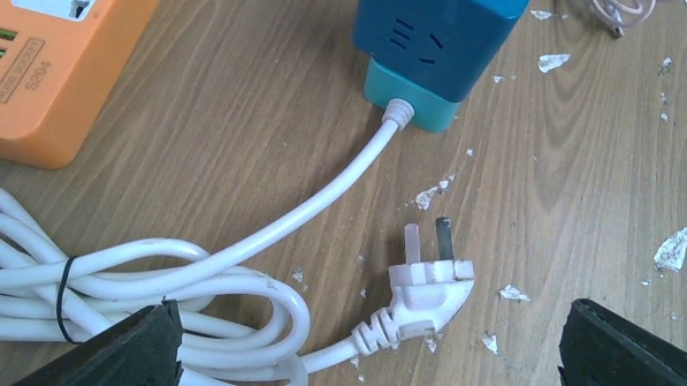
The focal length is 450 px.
Is the plug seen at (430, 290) positioned on the right or on the left of the orange socket strip, as seen in the image? Right.
Down or up: in the picture, where is the plug compared with the orange socket strip? Down.
Suppose the gripper extends 40 mm forward. Do the fingertips end up beyond the point level with the plug? Yes or no? No.
Does a forward translation of 70 mm leave the gripper's fingertips short of the point level with the orange socket strip? Yes or no? Yes.
